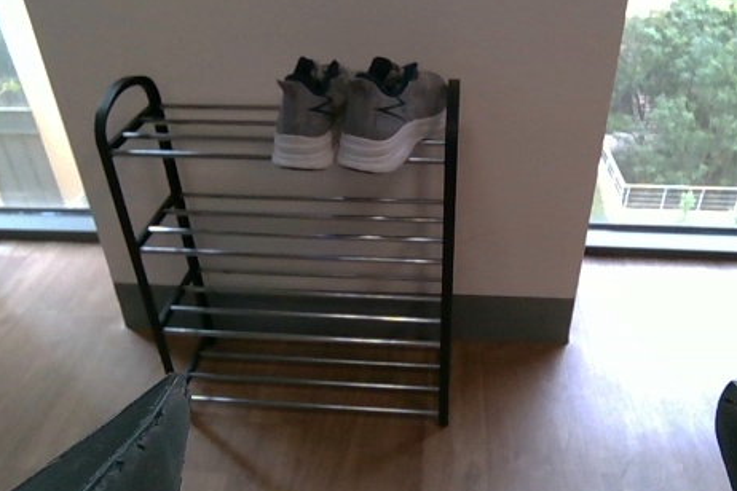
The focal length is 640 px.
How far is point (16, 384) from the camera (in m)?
1.158
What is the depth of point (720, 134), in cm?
138.5
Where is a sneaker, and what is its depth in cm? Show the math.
Position in the image: (396, 102)
Edge pixels: (385, 171), (403, 67)
Size in pixels = sqrt((403 - 385)^2 + (171 - 67)^2) = 106 px
Physical size ≈ 13.1 cm
Distance from the camera = focal length * physical size / size in pixels = 640 * 13.1 / 106 = 79.1 cm
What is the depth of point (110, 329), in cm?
130.1
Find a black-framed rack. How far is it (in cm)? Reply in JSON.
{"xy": [346, 326], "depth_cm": 121.6}
